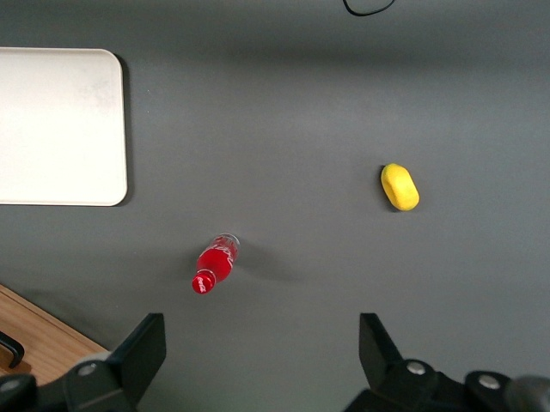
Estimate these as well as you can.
- Could you tell me how far apart the cabinet at [43, 340] and the point at [301, 253] really are?
- Roughly 476 millimetres in a straight line.
- Please tell me the depth of the cabinet at [43, 340] as seen from the camera.
- 570 millimetres, roughly.
- How far off is the point at [320, 226] from the point at [485, 13]?
- About 461 millimetres apart.
- What's the distance from my viewpoint to the point at [294, 305]?
- It's about 630 millimetres away.
- camera to the point at [320, 226] distance pls
- Maybe 608 millimetres.
